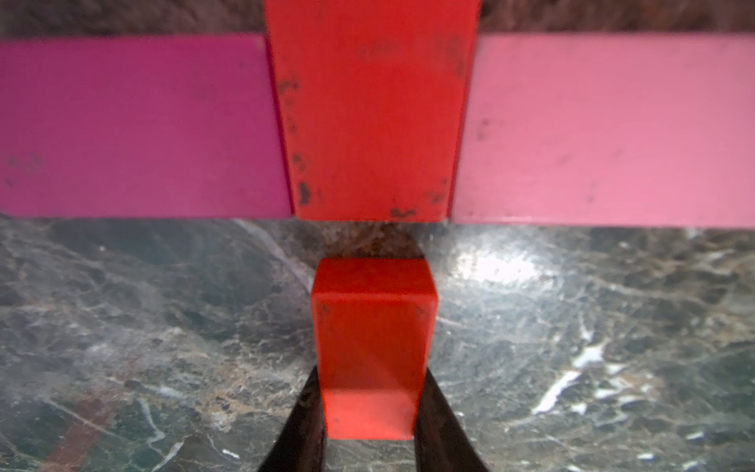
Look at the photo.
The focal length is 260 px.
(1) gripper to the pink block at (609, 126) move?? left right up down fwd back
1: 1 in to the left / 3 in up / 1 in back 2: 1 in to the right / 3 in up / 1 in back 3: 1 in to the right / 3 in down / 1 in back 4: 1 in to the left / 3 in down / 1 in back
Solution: 2
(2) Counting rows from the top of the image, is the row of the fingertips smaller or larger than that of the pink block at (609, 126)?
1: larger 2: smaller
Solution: 1
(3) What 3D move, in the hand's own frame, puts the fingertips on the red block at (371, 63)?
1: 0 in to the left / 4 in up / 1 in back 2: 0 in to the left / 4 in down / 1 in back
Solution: 1
